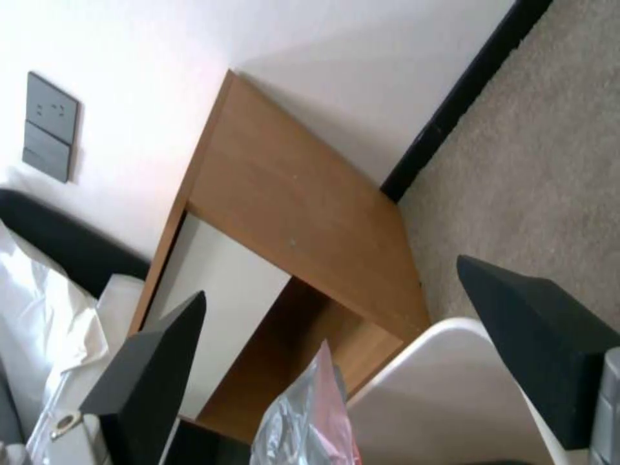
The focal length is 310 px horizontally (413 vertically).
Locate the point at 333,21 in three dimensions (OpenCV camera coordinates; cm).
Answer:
(3.9, -28.5, 56.0)

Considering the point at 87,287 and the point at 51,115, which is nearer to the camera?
the point at 51,115

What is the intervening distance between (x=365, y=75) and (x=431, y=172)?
212 mm

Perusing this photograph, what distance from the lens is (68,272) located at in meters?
0.753

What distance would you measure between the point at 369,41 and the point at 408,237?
308 mm

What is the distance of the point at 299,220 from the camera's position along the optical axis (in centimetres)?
47.1

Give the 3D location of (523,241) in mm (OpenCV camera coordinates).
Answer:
(313, 8, 461)

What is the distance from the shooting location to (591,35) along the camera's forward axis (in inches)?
18.43

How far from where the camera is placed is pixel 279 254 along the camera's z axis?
16.00 inches

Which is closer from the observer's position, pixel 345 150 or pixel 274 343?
pixel 345 150

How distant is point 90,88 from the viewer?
24.29 inches

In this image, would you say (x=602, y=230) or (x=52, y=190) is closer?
(x=602, y=230)

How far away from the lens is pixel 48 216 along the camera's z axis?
74.5 centimetres

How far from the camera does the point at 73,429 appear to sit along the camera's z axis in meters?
0.068

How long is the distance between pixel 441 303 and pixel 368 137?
29.6cm

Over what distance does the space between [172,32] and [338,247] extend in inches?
16.62

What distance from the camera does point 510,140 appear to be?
1.744 feet

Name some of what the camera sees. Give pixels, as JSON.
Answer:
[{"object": "bag", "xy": [310, 414]}]
